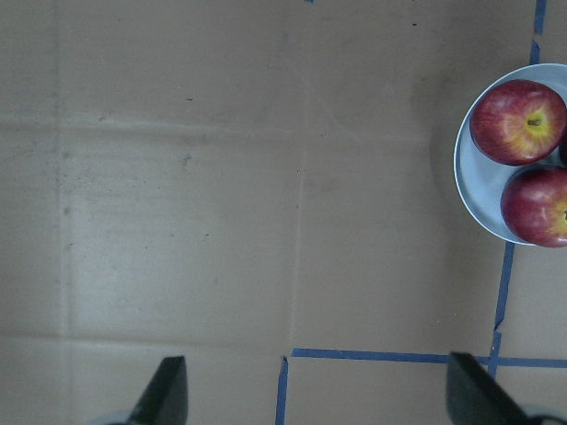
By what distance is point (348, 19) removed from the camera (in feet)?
1.399

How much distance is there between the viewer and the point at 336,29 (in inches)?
16.84

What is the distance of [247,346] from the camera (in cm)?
47.5

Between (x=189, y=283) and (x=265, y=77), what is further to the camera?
(x=189, y=283)

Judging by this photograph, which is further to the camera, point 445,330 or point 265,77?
point 445,330

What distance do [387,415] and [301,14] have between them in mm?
449

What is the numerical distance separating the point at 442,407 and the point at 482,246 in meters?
0.194

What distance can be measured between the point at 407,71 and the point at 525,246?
229 millimetres

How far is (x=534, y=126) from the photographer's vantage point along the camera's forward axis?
0.375 metres

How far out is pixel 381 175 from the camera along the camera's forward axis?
1.479ft

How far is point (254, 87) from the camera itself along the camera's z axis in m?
0.434

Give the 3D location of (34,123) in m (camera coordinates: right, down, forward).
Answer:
(-0.253, -0.090, 0.432)

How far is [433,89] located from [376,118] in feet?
0.212

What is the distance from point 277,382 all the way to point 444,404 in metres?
0.194

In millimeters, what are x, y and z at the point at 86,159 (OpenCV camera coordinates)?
(-203, -55, 439)

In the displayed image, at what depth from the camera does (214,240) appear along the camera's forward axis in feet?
1.496

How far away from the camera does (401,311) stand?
474 millimetres

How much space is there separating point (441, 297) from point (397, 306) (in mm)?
50

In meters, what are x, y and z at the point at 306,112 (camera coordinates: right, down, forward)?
(0.023, -0.103, 0.439)

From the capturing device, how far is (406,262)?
1.528 ft
